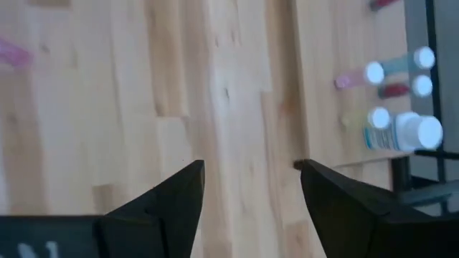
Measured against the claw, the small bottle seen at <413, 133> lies right.
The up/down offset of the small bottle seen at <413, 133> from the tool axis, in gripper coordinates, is 46 millimeters down.
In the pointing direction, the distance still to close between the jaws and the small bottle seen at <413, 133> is 165 millimeters.
